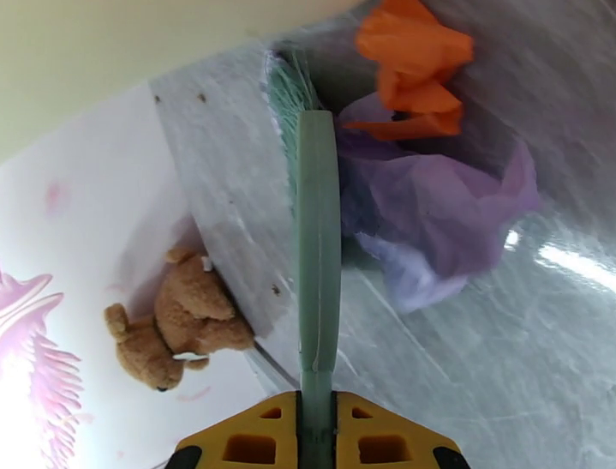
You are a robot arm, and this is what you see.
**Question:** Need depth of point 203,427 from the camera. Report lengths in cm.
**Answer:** 69.5

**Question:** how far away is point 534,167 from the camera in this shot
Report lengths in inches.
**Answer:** 3.1

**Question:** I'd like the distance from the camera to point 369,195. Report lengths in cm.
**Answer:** 9.4

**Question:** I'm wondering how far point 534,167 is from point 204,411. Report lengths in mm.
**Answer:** 773

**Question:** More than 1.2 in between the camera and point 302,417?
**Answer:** Yes

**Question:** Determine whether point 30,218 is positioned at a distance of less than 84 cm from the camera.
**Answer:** Yes

